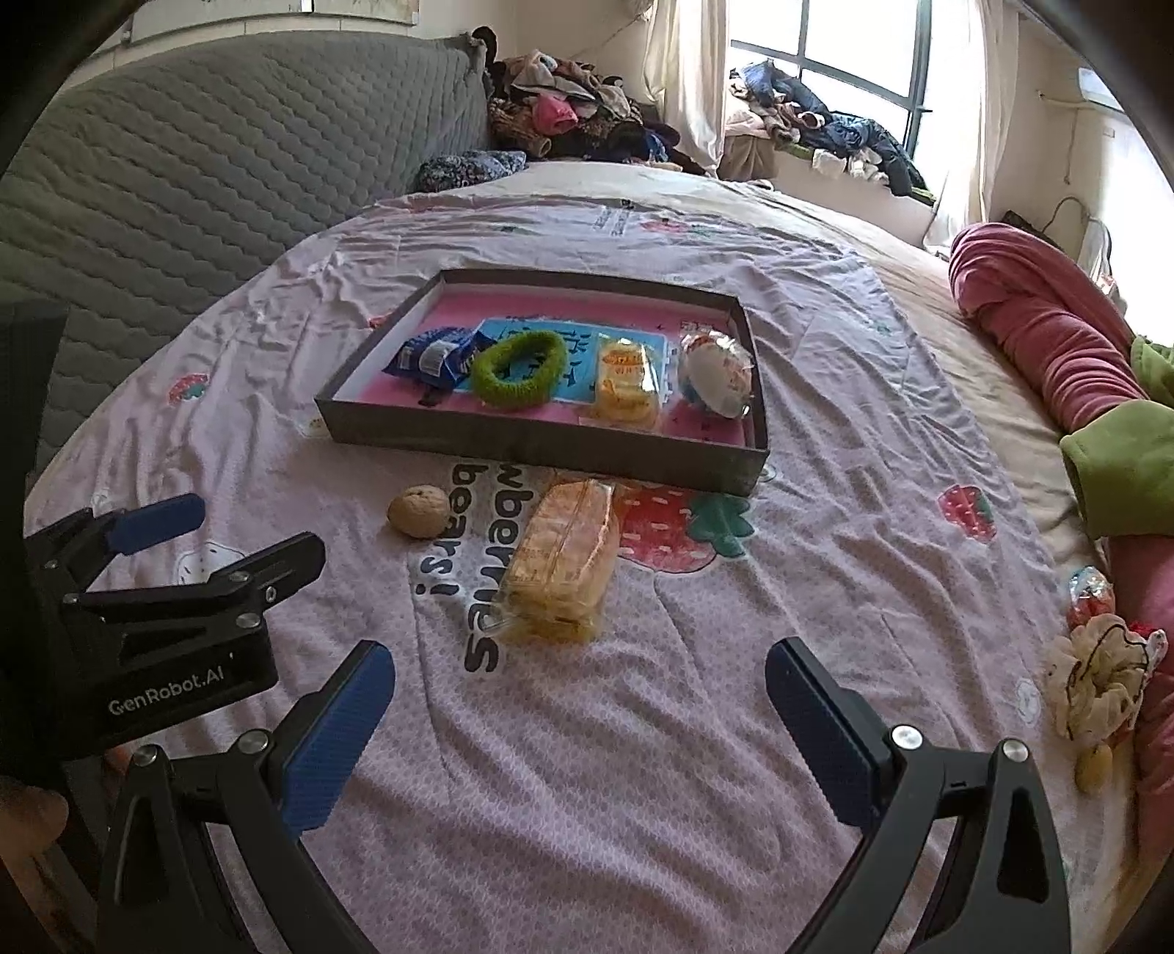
Input: For a time-of-flight sensor at the lens, would the blue packet at (438,359) or the yellow snack bar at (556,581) return its echo earlier? Answer the blue packet at (438,359) or the yellow snack bar.
Output: The yellow snack bar.
Input: If rows were numbered upward starting from the bottom edge, which of the blue packet at (438,359) or the walnut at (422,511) would be in a higher-numbered row?
Output: The blue packet.
Input: If a photographer sorted just the yellow snack bar and the blue packet at (438,359) into near and far layers, would the yellow snack bar go in the background or the foreground?
Output: The foreground.
